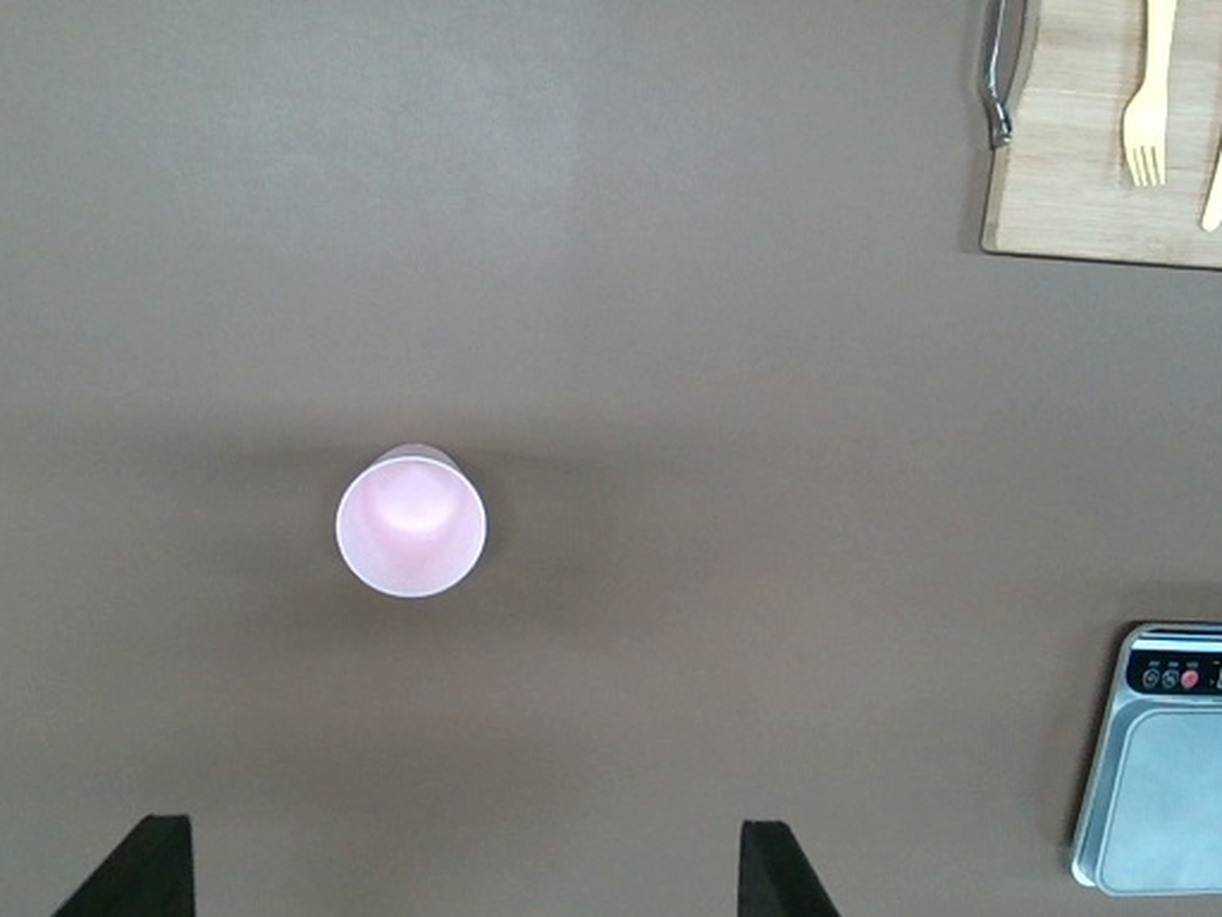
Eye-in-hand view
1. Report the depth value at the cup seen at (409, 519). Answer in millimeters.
Around 550mm.
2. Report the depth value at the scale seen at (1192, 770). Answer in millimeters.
Around 633mm.
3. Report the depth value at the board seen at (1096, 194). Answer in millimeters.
Around 550mm.
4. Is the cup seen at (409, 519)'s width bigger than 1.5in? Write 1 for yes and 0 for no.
1
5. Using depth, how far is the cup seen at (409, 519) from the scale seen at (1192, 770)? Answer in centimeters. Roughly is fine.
Around 56cm.
